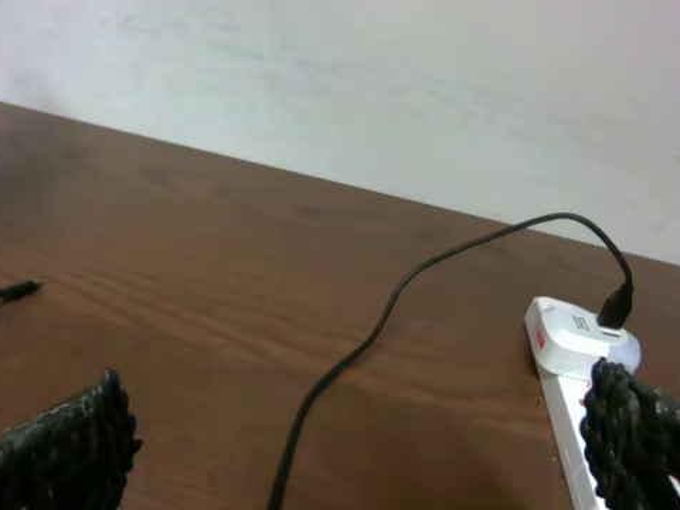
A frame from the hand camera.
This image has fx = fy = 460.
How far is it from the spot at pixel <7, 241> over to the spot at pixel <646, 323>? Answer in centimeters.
59.8

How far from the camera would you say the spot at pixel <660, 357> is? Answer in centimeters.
39.4

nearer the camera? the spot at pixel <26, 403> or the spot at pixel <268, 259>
spot at pixel <26, 403>

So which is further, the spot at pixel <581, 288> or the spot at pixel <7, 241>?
spot at pixel <581, 288>

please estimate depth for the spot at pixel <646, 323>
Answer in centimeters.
43.7

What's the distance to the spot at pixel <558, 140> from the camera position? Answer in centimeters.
55.1

